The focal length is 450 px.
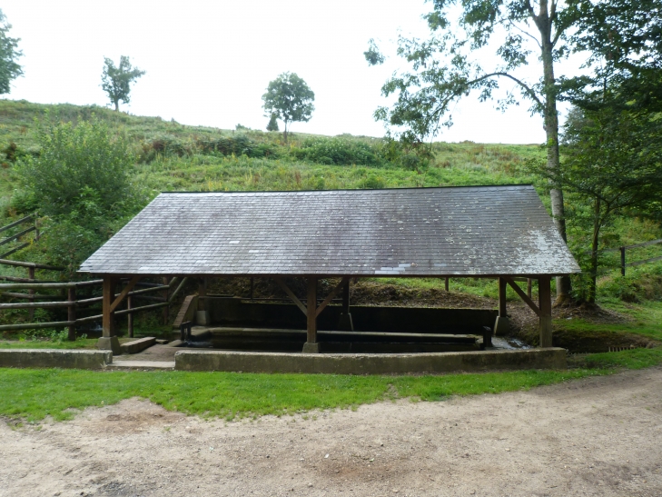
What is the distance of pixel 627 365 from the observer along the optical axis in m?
7.55

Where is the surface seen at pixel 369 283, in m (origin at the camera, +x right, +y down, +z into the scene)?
(1.26, 1.17, 14.76)

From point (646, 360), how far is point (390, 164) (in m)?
19.4

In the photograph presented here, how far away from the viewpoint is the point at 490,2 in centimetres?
1200

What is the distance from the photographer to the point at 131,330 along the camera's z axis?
11.4 m

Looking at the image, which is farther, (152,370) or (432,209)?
(432,209)

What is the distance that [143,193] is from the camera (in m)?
15.1

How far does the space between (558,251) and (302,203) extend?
5.44m

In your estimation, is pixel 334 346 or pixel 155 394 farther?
pixel 334 346

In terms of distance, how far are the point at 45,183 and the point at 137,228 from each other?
19.8 ft

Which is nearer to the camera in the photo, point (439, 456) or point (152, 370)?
point (439, 456)

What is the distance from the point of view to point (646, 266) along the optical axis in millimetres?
14303

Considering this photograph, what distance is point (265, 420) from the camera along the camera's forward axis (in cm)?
544

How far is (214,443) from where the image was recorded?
477 cm

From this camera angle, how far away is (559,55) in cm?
1157

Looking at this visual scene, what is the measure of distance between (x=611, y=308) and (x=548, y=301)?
15.8ft

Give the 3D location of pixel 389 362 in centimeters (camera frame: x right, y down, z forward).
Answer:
(96, 188, 741)

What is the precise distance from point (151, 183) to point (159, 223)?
935cm

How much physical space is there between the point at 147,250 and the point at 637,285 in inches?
530

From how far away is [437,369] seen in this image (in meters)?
7.46

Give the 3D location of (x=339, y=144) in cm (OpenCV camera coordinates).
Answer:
(50, -644, 2761)

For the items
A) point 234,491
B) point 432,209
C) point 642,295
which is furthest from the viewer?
point 642,295

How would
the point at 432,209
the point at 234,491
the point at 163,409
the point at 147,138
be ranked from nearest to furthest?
the point at 234,491, the point at 163,409, the point at 432,209, the point at 147,138
